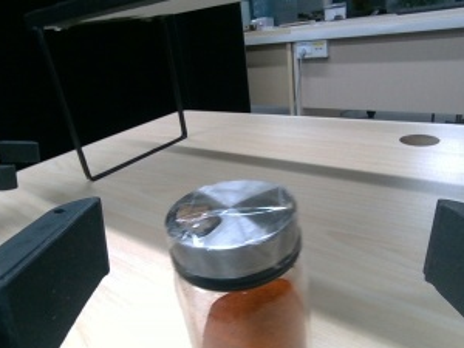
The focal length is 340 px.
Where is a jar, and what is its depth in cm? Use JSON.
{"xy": [234, 232], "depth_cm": 13.0}
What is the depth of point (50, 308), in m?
0.07
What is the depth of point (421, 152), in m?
0.43
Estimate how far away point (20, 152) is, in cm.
43.0
